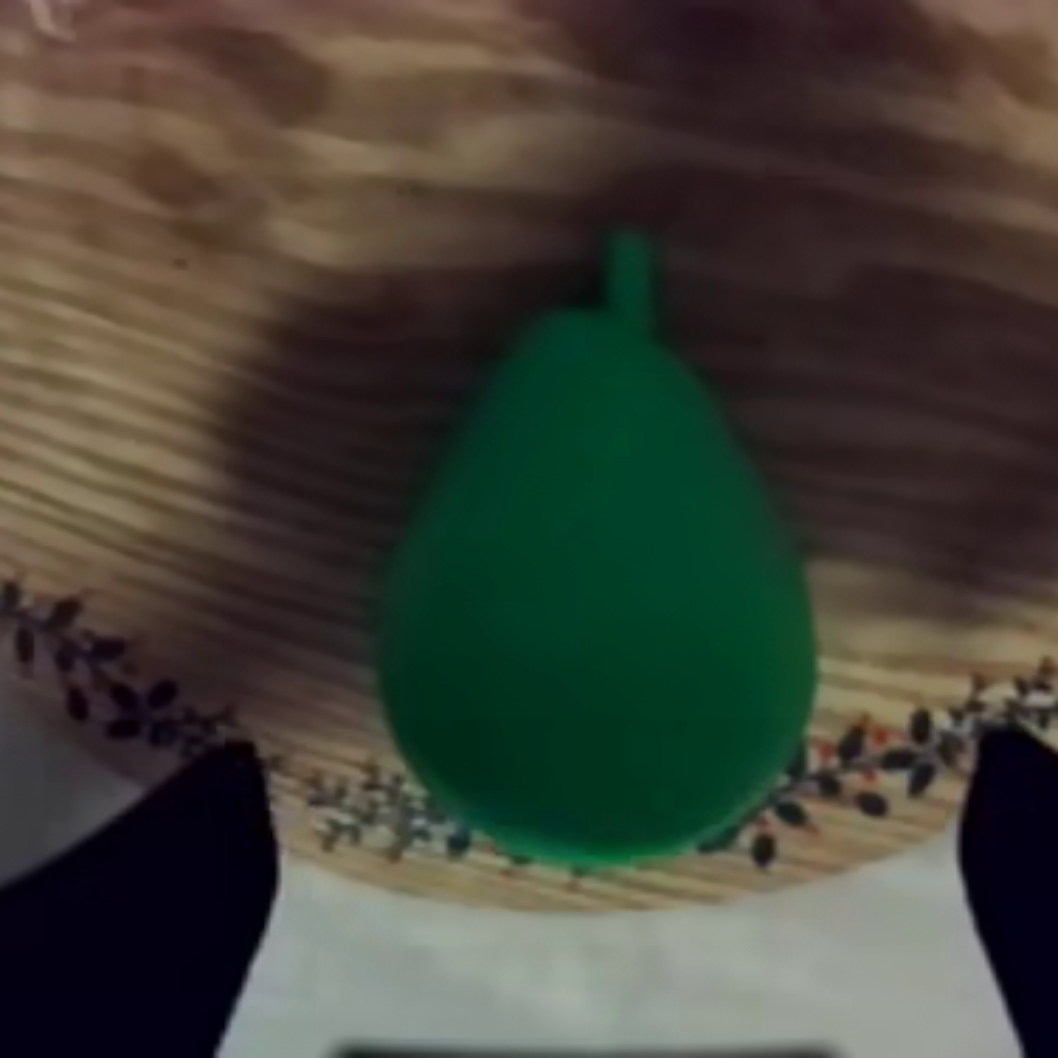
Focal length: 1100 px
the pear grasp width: 6 cm
